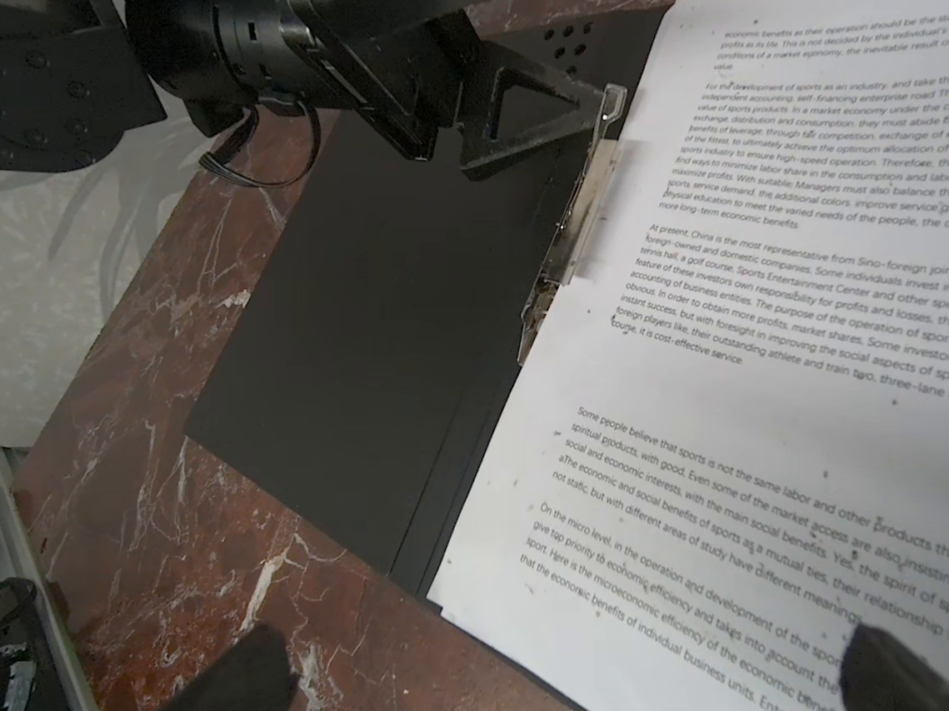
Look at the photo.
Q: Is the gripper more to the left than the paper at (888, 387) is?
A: Yes.
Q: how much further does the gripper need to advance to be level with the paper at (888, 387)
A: Still 9.1 cm.
